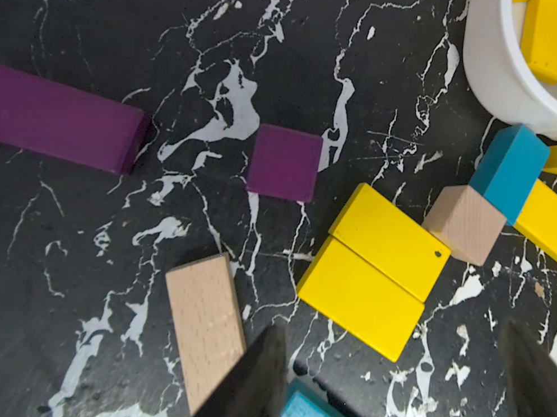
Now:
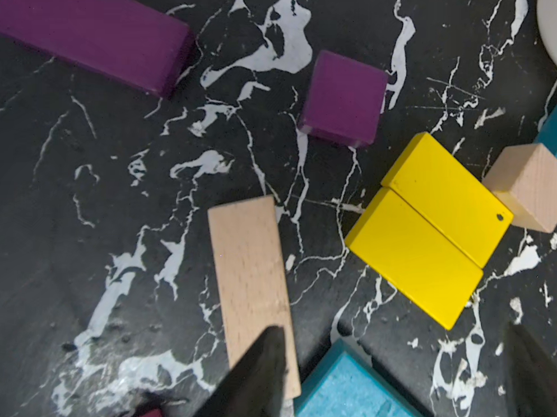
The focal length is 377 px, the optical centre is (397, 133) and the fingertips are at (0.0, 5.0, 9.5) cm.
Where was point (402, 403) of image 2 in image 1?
out of view
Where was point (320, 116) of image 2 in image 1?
[261, 182]
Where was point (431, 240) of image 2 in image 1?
[374, 281]
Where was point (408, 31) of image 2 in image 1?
[348, 91]
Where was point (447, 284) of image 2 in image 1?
[391, 320]
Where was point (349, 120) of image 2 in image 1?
[287, 184]
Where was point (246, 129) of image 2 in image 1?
[201, 194]
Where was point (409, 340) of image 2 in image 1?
[362, 373]
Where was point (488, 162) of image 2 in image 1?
[429, 202]
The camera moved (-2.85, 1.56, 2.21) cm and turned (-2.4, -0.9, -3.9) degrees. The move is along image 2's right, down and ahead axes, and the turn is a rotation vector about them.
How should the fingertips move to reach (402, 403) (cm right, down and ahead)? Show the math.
In image 1: out of view, so can't triangulate
Estimated depth ~ 16.1 cm
Right of the camera ~ 0.2 cm
Down from the camera ~ 10.8 cm
From the fingertips = (right, down, depth) - fingertips = (0.2, 10.8, 16.1) - (0.0, 5.0, 9.5) = (0.2, 5.8, 6.6) cm
If I closed now, would that point be between the fingertips? no
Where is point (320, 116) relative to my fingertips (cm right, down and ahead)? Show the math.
In image 1: (261, 182)
Lens distortion: small
With the camera's turn undone = (261, 182) rotated by (2.4, 0.9, 3.9) degrees = (266, 157)
Shift in x = 266 - 320 = -54 px
Pixels from centre = 266 - 397 = -131 px
Depth = (focal length * move right - pixels from centre * move ahead) / shift = (377 * (-2.85) - (-131) * 2.21) / (-54) = (-1074.45 - (-289.51)) / (-54) = -784.94 / (-54) = 14.5 cm
Right of the camera = (x - centre x) * depth / focal length = (320 - 397) * 14.5 / 377 = -3.0 cm
Down from the camera = (y - centre y) * depth / focal length = (116 - 133) * 14.5 / 377 = -0.7 cm
From the fingertips = (right, down, depth) - fingertips = (-3.0, -0.7, 14.5) - (0.0, 5.0, 9.5) = (-3.0, -5.7, 5.0) cm
If I closed now, would that point be between the fingertips? no
